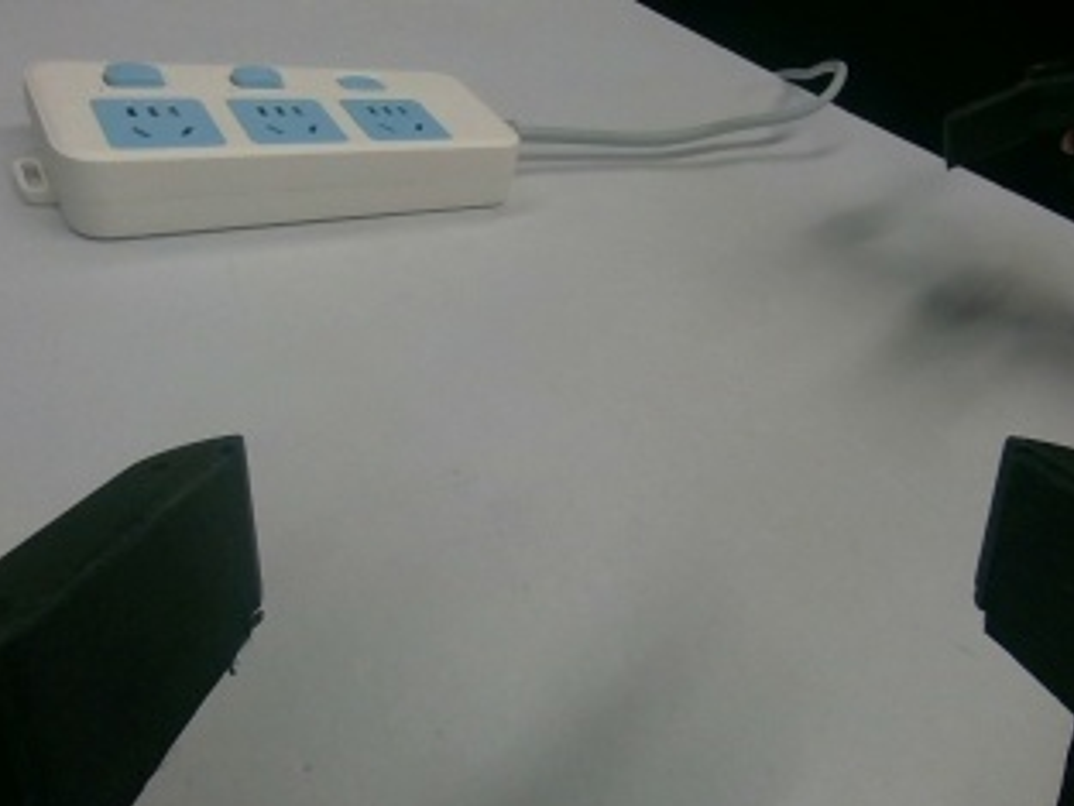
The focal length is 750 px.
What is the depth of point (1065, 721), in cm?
20.1
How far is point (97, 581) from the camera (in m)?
0.060
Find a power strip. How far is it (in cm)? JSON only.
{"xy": [193, 145], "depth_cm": 23.5}
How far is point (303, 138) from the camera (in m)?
0.257
